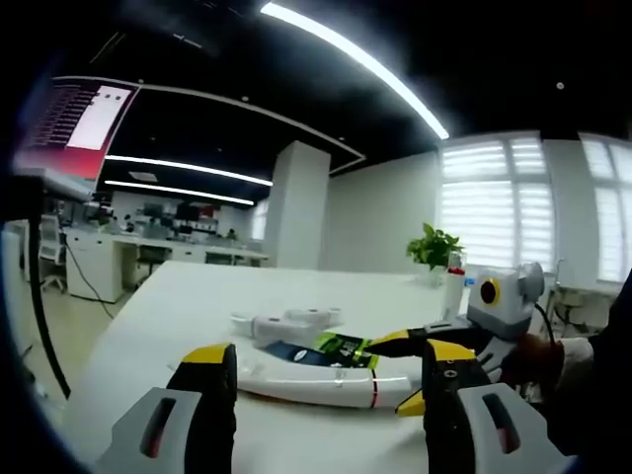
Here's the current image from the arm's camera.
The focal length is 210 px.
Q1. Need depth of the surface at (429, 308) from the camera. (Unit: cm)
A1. Around 56.6 cm

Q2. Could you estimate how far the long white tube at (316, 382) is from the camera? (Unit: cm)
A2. Around 15.5 cm

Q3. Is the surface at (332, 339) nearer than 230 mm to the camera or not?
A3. Nope

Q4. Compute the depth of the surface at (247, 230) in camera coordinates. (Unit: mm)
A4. Around 5290 mm

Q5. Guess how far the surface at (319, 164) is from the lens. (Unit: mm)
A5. Around 3184 mm

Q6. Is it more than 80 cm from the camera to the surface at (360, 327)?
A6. Nope

